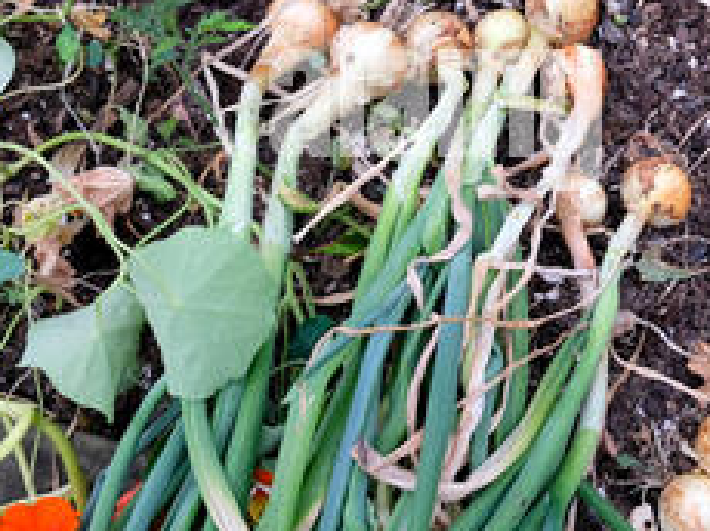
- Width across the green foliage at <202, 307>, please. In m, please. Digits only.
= 0.075
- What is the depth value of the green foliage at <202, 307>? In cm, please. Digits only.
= 100.8
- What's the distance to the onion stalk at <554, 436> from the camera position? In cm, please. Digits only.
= 101.2
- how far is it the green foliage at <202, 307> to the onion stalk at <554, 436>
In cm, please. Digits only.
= 22.5
